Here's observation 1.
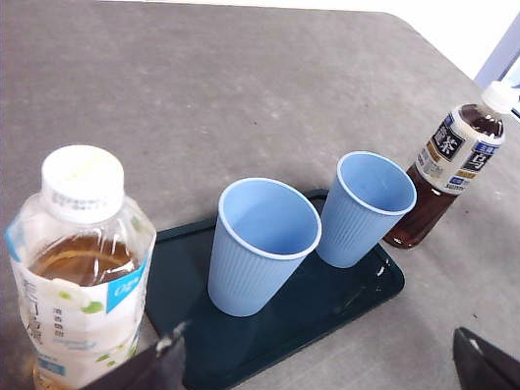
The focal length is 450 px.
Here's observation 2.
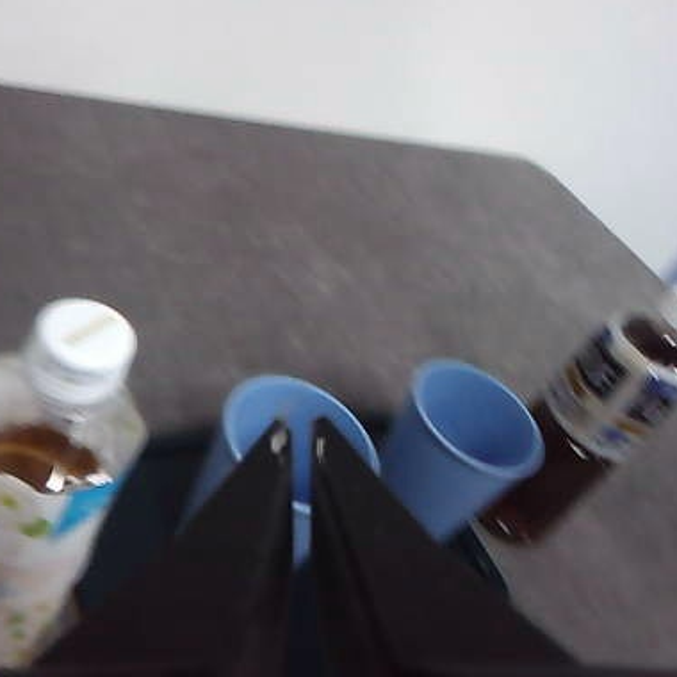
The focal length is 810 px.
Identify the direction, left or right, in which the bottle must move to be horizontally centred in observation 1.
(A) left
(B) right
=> (B)
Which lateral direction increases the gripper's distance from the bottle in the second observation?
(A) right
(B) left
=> (B)
